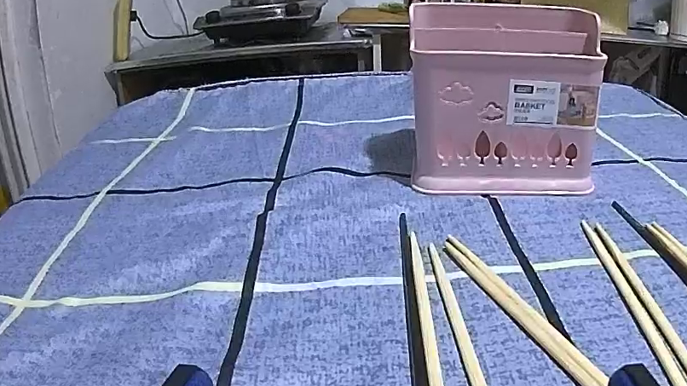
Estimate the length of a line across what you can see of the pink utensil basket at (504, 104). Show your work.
Physical span ≈ 14.1 cm
Edges: (412, 97), (600, 99)
Span in pixels = √((600 − 412)² + (99 − 97)²) = 188 px
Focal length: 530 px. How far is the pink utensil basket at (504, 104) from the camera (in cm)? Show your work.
Distance from the camera = focal length × physical span ÷ span in pixels = 530 × 14.1 ÷ 188 = 39.8 cm
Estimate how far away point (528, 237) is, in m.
0.338
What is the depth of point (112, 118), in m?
0.610
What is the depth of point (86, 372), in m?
0.218
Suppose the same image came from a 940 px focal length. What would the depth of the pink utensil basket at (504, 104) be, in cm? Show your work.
Distance from the camera = focal length × physical span ÷ span in pixels = 940 × 14.1 ÷ 188 = 70.5 cm
